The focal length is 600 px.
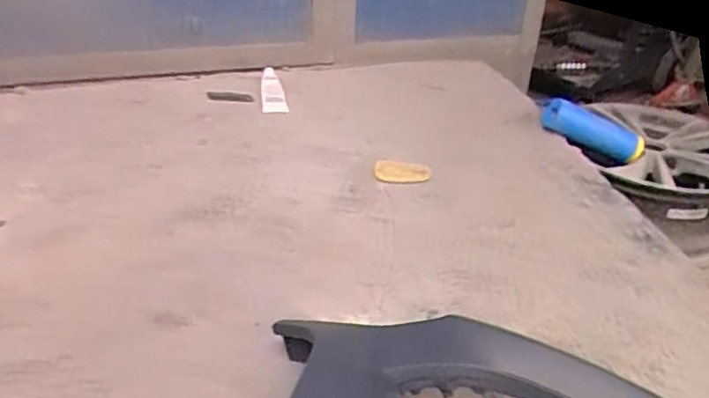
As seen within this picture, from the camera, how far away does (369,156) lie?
1.273 m

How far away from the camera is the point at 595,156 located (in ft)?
4.800

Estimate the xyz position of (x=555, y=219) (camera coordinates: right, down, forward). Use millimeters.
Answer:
(373, 39, 1109)

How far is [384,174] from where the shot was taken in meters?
1.172

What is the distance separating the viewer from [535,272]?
0.979m

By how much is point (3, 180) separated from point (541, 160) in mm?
1048

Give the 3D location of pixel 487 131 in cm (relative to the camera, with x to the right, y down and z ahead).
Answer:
(32.5, -16.5, 146.3)

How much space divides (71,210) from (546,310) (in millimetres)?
759

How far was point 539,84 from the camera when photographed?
278.5cm

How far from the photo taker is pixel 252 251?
2.888ft

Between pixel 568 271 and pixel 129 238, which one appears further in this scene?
pixel 568 271

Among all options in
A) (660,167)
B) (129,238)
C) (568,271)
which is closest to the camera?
(129,238)

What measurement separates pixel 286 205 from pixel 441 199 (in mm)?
289

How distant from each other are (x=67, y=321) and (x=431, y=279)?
502 millimetres

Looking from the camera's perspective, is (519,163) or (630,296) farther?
(519,163)

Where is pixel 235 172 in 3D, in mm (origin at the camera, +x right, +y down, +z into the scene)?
(-215, -49, 1082)

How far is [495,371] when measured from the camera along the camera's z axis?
24.77 inches

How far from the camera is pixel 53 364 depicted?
2.269ft

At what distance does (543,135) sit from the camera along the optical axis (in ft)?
4.826

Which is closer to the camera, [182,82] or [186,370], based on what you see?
[186,370]

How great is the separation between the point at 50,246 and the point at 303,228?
37.6 centimetres

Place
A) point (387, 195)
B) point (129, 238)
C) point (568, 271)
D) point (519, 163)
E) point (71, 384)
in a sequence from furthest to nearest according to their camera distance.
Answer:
point (519, 163)
point (387, 195)
point (568, 271)
point (129, 238)
point (71, 384)

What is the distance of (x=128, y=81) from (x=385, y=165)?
2.155 ft
